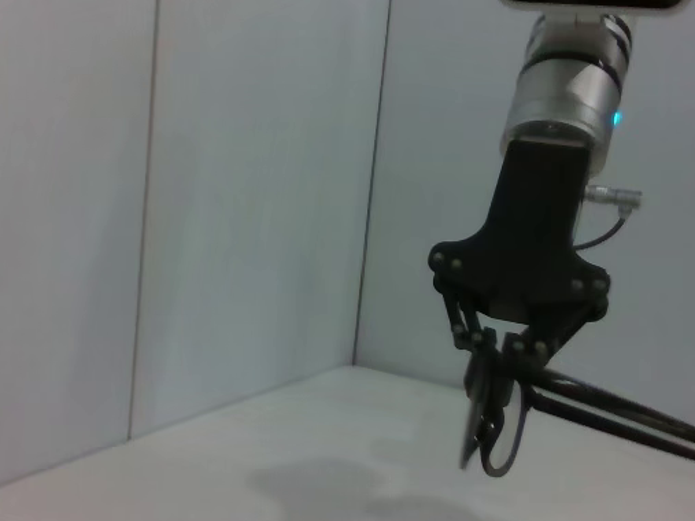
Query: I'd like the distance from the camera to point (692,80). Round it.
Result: 83cm
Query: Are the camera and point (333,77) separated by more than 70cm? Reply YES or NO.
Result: YES
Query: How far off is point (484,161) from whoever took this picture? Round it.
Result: 93cm
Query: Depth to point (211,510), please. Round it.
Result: 55cm
